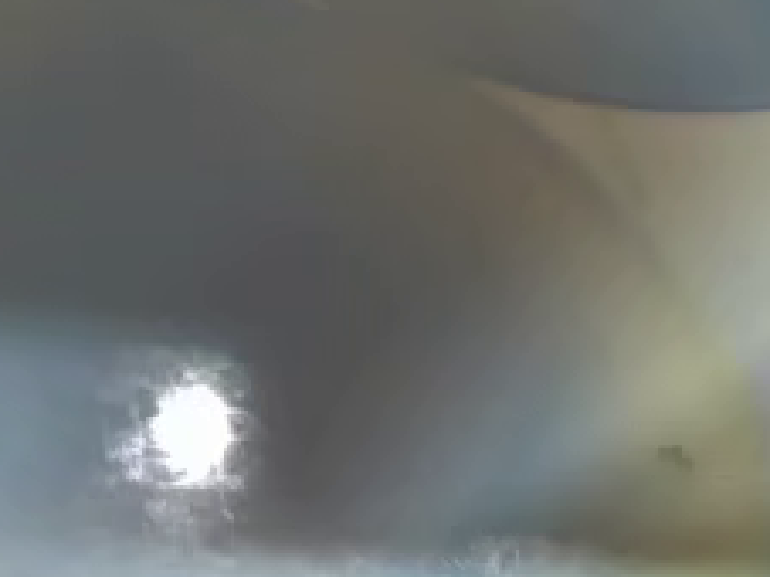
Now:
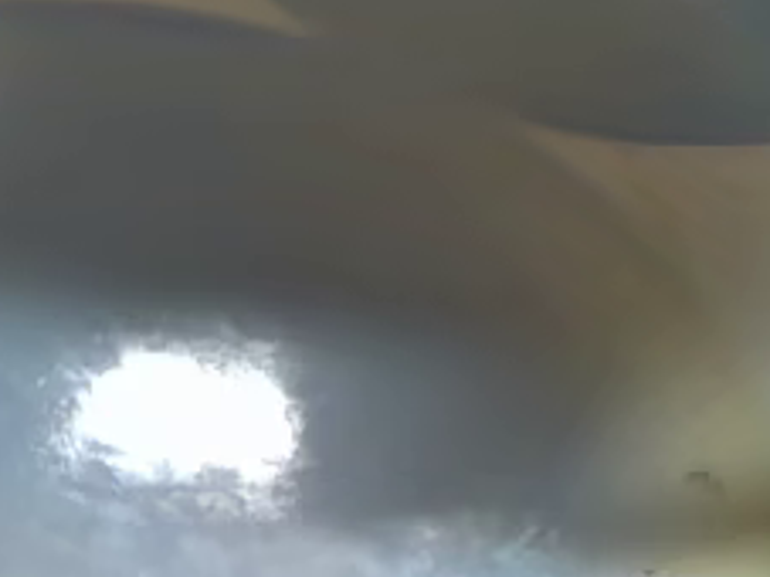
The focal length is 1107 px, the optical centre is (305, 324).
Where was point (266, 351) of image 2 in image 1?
moved
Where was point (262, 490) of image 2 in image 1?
moved
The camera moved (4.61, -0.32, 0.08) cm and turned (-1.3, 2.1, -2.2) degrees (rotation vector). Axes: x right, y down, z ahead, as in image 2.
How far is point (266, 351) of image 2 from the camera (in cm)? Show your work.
In image 1: it moved, so can't triangulate
Estimated depth ≈ 6.9 cm
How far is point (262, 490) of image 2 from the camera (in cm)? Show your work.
In image 1: it moved, so can't triangulate
Estimated depth ≈ 7.5 cm
